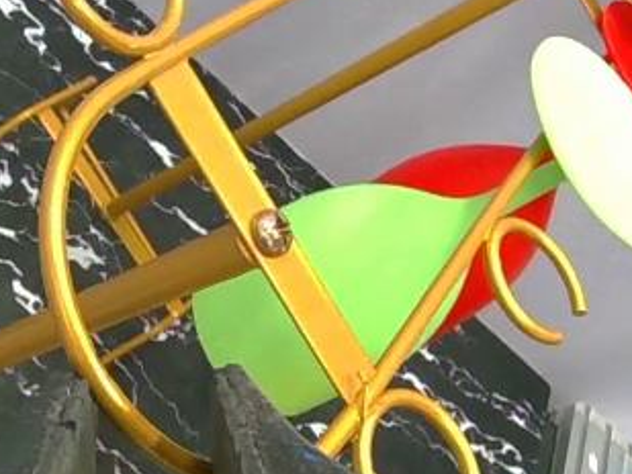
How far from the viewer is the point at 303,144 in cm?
75.6

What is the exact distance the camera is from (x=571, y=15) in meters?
0.629

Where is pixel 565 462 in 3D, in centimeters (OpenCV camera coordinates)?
(21.0, 19.6, 79.9)

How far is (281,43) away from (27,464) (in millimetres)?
639

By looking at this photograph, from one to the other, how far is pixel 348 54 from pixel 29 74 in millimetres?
242

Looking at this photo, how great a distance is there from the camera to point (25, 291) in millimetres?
520

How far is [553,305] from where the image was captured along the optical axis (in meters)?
0.784

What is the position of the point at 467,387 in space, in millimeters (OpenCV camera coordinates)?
(121, 125, 758)

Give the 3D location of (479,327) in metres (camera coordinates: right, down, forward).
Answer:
(0.139, 0.081, 0.809)

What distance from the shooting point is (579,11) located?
62.6 cm

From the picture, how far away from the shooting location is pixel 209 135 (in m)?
0.171

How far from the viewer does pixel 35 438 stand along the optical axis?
0.101 metres

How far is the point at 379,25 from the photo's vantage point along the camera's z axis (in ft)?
2.208

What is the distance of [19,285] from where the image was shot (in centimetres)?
51.9
